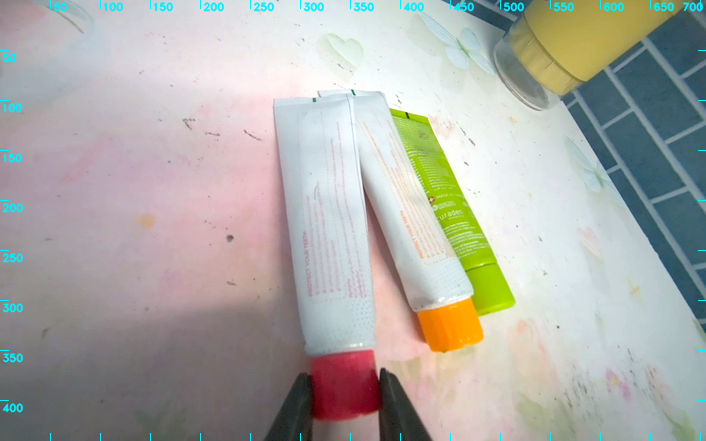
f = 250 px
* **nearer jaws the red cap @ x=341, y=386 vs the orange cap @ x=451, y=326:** The red cap.
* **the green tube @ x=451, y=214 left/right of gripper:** Right.
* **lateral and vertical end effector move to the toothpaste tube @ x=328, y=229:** Left: 0.9 cm; up: 3.8 cm.
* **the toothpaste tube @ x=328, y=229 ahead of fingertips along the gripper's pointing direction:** 3.8 cm.
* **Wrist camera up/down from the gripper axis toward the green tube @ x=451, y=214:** Up.
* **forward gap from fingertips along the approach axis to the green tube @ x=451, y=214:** 7.6 cm.
